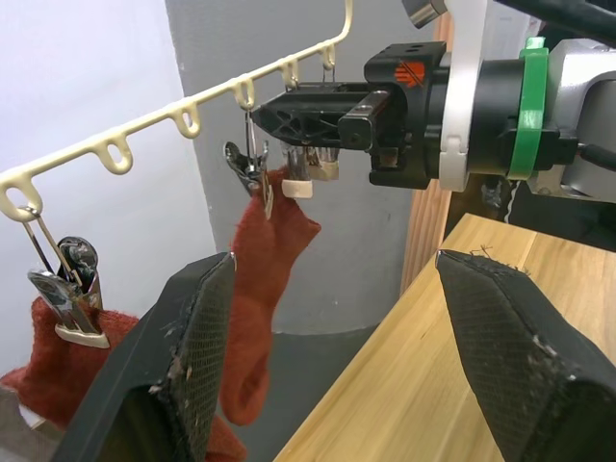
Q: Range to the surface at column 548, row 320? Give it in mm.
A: 65 mm
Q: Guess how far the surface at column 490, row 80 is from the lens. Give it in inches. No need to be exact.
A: 5 in
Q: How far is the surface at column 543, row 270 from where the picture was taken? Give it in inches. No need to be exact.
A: 17 in
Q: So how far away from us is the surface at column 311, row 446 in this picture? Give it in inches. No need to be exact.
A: 11 in
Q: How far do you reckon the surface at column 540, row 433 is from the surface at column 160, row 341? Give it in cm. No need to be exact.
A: 6 cm
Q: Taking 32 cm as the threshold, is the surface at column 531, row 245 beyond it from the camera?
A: yes
